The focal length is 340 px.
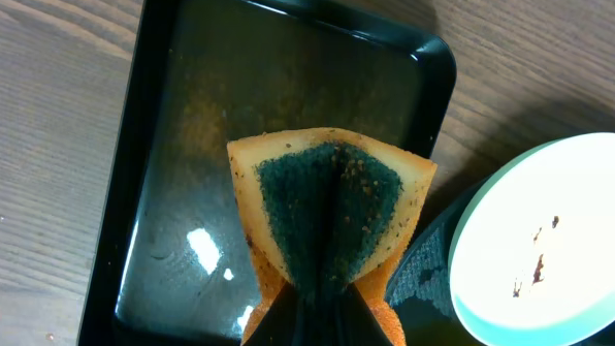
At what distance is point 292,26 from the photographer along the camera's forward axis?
228 millimetres

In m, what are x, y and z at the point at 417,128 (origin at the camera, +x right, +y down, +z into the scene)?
(0.080, -0.032, 0.240)

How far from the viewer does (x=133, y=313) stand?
25.5 centimetres

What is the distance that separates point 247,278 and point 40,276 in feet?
0.489

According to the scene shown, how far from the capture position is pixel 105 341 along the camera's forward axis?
9.40 inches

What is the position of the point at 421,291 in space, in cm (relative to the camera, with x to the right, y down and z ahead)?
(9.4, 9.8, 27.3)

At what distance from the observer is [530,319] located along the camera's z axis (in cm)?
28.3

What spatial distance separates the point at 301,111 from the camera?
0.238 m

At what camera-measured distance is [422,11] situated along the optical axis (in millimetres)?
235

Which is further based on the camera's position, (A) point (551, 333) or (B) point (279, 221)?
(A) point (551, 333)

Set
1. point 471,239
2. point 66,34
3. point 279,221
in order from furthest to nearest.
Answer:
point 471,239
point 66,34
point 279,221

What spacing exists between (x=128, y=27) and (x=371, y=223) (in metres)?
0.224

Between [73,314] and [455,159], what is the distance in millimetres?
314

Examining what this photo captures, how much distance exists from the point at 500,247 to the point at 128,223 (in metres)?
0.284

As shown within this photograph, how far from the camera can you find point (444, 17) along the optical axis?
237mm

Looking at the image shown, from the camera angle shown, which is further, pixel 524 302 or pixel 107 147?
pixel 524 302

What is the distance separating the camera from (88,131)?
23.3 cm

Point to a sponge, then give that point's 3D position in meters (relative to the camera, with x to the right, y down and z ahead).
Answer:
(321,206), at (0.003, 0.008, 0.080)
